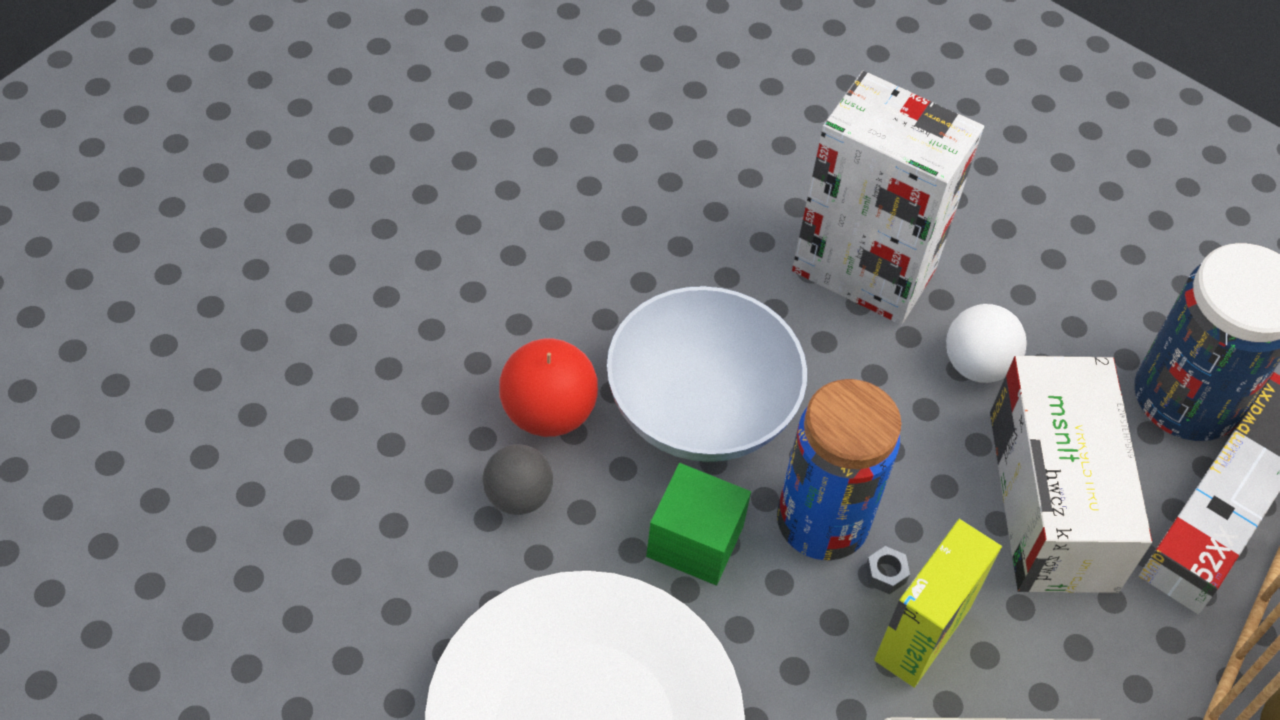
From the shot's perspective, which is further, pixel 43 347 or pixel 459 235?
pixel 459 235

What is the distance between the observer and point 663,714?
3.467 ft

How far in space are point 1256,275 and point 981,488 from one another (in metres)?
0.233

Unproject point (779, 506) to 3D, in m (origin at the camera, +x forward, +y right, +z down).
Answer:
(1.127, 0.095, 0.099)

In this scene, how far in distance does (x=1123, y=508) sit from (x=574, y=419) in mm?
367

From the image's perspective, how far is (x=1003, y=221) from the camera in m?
1.303

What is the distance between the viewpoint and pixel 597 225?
127.9 cm

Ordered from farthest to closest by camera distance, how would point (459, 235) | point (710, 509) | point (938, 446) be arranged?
point (459, 235), point (938, 446), point (710, 509)

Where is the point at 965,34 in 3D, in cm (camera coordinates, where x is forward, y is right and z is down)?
(141.5, 27.7, -27.7)

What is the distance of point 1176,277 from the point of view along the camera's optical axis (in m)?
1.281

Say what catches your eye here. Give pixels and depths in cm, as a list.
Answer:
- bowl (706, 373): 120.3 cm
- jar (838, 469): 102.9 cm

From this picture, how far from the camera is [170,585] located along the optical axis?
1.092 metres

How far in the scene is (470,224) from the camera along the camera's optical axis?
1.273 m

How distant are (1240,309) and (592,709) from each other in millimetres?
496

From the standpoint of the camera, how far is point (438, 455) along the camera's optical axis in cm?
115.8

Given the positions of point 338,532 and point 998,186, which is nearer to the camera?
point 338,532

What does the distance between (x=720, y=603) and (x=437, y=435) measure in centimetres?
23.2

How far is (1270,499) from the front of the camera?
1128mm
